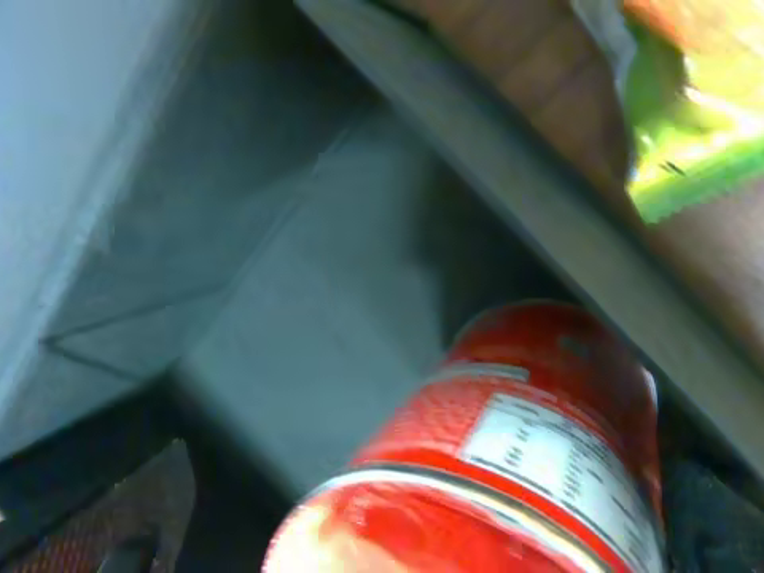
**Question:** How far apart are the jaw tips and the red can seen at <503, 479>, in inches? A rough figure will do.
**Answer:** approx. 1 in

